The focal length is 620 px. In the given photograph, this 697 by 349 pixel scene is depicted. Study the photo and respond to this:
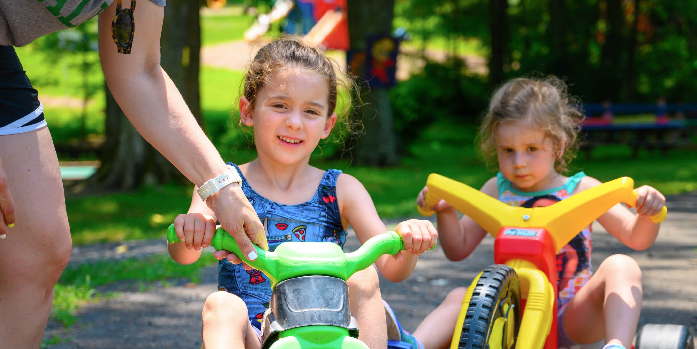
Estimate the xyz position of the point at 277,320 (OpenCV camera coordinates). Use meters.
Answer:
(-0.16, 0.33, 1.38)

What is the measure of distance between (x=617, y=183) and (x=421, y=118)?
11.0m

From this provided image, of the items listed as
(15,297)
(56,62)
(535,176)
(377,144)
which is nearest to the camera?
(15,297)

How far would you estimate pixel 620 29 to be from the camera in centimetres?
1574

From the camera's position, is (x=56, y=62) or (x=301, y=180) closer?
(x=301, y=180)

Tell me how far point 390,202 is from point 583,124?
23.0ft

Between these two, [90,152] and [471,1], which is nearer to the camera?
[90,152]

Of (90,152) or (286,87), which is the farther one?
(90,152)

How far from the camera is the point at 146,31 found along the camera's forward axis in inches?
71.2

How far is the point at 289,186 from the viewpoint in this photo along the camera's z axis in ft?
7.01

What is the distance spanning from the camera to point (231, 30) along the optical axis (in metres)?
35.2

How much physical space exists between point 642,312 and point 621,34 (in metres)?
14.4

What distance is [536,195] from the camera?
8.72 ft

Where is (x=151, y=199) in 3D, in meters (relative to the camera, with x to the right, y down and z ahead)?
(-2.40, 0.30, 7.52)

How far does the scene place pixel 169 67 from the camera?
829cm

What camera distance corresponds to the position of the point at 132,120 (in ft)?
6.03

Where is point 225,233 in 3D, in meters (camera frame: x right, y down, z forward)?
(-0.30, 0.15, 1.53)

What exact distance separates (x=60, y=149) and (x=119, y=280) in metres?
11.3

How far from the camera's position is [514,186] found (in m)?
2.76

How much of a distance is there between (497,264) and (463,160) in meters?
10.6

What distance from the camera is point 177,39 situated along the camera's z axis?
27.2 ft

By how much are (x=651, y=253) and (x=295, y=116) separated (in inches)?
146

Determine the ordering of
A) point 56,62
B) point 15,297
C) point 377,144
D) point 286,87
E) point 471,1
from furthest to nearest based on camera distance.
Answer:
1. point 471,1
2. point 56,62
3. point 377,144
4. point 286,87
5. point 15,297
